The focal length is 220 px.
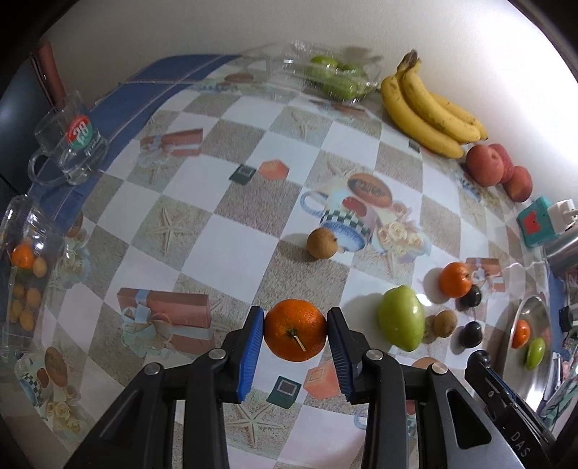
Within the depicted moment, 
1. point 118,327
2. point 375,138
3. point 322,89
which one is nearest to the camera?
point 118,327

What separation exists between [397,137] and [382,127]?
1.05 inches

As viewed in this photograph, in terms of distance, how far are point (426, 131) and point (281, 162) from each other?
22.3cm

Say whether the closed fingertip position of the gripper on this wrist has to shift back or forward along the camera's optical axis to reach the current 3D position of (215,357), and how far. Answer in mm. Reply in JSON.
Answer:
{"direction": "back", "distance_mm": 58}

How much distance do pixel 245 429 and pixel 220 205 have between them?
0.194 m

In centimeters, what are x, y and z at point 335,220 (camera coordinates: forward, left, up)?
(20.0, -4.0, 3.1)

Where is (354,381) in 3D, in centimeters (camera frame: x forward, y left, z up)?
(6.5, -2.1, -4.4)

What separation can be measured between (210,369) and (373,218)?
0.192m

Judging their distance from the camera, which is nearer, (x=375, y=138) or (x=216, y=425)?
(x=216, y=425)

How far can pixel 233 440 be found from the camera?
126 mm

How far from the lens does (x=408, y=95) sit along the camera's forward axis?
0.231 metres

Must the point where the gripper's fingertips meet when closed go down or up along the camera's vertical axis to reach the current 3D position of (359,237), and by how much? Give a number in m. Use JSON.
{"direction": "up", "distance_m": 0.050}

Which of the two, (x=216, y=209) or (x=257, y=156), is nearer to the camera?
(x=216, y=209)

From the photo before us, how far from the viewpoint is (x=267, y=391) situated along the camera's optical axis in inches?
5.69

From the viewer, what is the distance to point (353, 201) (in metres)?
0.210

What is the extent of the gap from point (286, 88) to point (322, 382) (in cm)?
38.1

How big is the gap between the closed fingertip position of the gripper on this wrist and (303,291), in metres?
0.046

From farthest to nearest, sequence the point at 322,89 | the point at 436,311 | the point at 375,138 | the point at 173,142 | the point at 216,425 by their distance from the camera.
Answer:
the point at 322,89 > the point at 375,138 > the point at 173,142 > the point at 436,311 > the point at 216,425

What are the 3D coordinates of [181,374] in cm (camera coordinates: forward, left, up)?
(6.6, 4.1, -4.5)

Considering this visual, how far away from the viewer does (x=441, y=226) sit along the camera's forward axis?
0.214 meters

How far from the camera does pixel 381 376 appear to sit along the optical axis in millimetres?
62

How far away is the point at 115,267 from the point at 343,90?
35.8 centimetres

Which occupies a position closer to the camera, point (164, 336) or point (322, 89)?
point (164, 336)

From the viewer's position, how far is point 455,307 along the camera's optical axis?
7.29 inches

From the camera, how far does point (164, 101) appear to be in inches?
9.70

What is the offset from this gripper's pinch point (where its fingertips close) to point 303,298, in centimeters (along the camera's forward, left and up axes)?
(4.2, -0.9, 0.0)

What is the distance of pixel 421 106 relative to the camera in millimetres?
225
